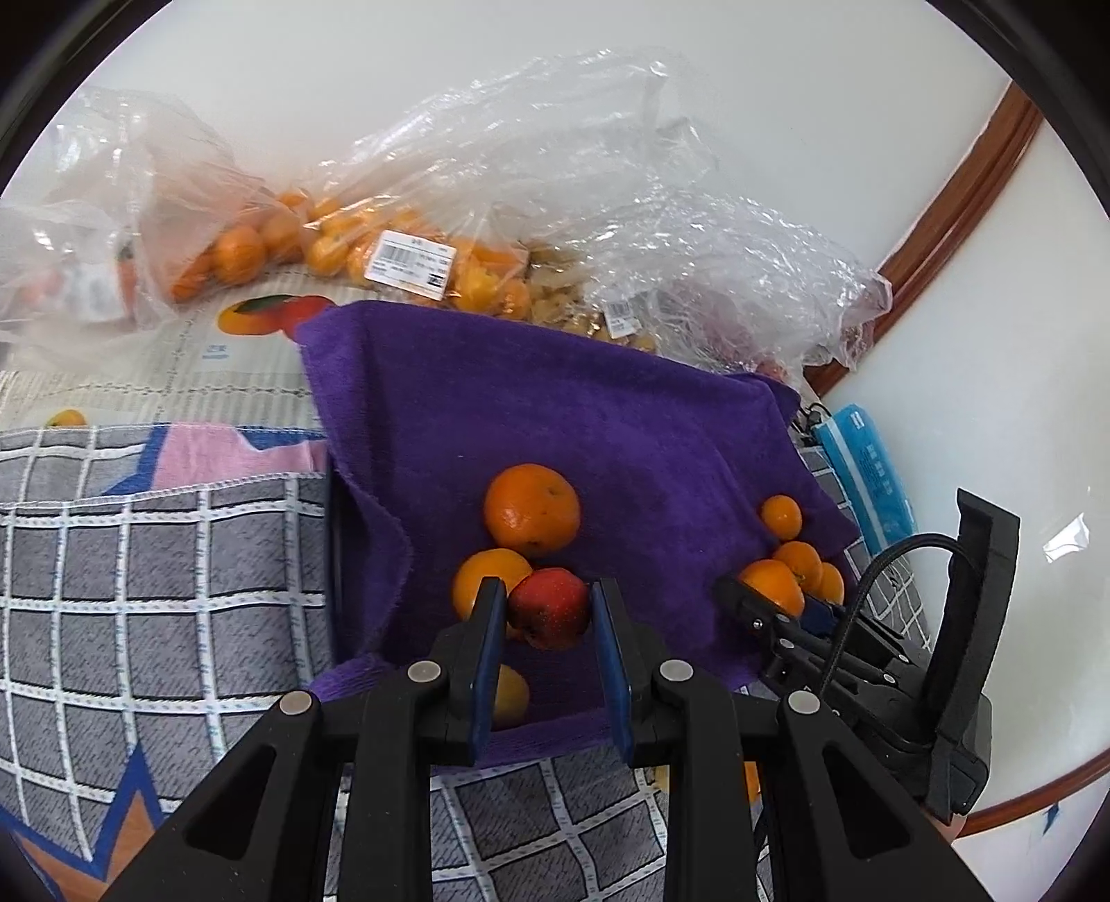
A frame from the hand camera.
### Please work out how wide the small red fruit at 549,606 is. (in mm) Just the number.
24

### Distance, the purple towel at 672,455 to the small red fruit at 549,606, in mm? Just the number.
188

